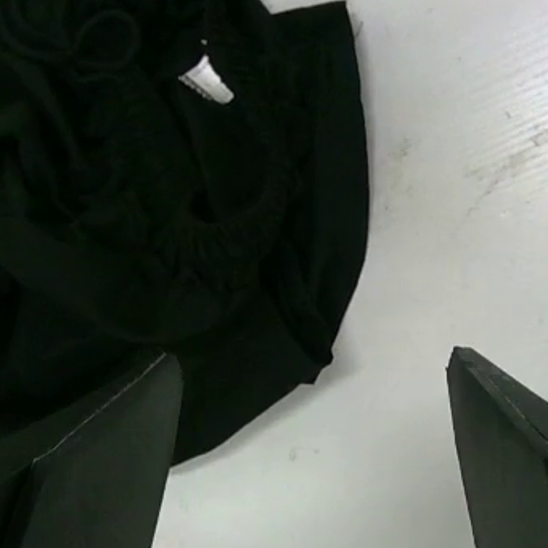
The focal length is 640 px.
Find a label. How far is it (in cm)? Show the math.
Position in the image: (208, 77)
Edge pixels: (193, 67), (227, 103)
Apparent span = √((227 - 193)² + (103 - 67)²) = 50 px
Physical span ≈ 2.7 cm
Depth = focal length × physical span / apparent span = 640 × 2.7 / 50 = 34.6 cm
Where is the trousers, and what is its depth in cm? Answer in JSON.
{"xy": [58, 198], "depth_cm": 33.1}
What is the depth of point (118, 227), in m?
0.332
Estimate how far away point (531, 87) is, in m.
0.289
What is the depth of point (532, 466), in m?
0.086
